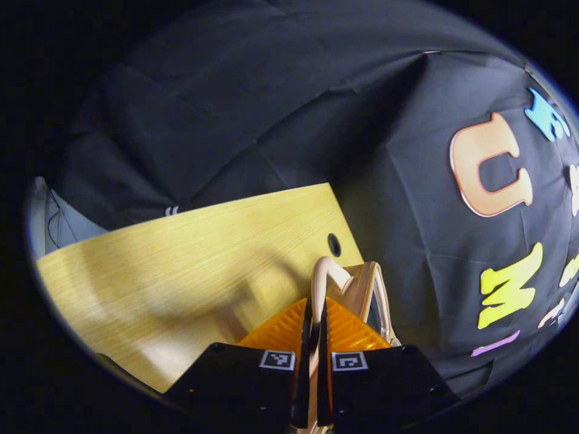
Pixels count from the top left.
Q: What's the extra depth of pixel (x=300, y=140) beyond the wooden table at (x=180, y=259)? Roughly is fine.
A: Around 36 centimetres deeper.
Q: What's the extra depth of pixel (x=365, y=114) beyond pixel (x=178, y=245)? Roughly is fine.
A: Around 26 centimetres deeper.
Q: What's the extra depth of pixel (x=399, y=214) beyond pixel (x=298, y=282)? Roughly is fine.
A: Around 18 centimetres deeper.
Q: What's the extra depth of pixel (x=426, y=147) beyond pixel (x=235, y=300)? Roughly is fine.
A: Around 19 centimetres deeper.
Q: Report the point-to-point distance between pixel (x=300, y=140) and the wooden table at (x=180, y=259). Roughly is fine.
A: About 47 centimetres, straight-line.
